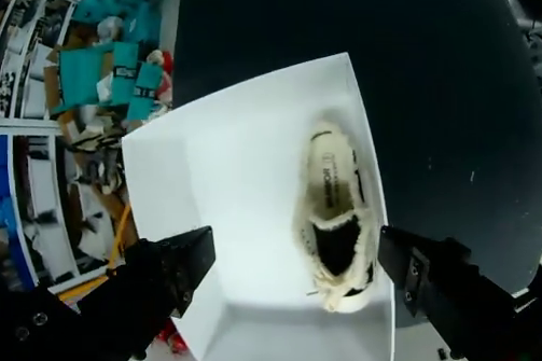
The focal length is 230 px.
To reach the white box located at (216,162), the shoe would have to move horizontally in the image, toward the left.
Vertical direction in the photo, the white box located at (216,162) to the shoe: down.
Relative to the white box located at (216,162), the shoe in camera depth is closer.
